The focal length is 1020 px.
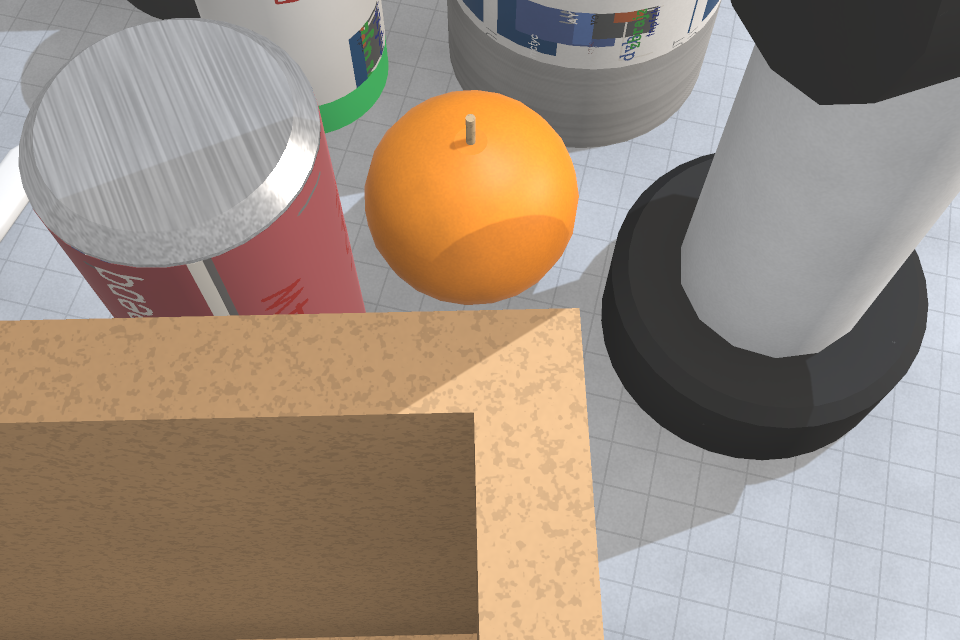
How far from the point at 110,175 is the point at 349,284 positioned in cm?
6.5

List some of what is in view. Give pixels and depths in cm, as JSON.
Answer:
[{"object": "can", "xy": [190, 175], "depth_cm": 17.3}]

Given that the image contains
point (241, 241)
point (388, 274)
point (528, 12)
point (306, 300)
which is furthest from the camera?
point (388, 274)

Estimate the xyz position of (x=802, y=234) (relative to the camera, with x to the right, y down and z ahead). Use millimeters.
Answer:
(68, -18, 215)

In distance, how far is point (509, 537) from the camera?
0.363 ft

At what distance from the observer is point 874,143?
184 millimetres

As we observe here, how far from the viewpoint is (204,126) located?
0.582 feet

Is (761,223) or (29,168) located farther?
(761,223)

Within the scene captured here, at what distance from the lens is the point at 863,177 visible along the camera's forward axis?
0.632 ft

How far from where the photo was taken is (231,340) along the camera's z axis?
12.1 cm

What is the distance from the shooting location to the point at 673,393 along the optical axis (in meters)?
0.270

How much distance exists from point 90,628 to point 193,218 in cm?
12.7

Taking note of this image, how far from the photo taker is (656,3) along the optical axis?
0.917 ft

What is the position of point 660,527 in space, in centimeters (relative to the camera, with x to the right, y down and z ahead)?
(5.0, 5.7, 28.3)

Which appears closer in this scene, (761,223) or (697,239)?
(761,223)

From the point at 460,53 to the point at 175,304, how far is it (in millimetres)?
177

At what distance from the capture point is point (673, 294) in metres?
0.274

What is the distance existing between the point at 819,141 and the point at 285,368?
0.118 meters
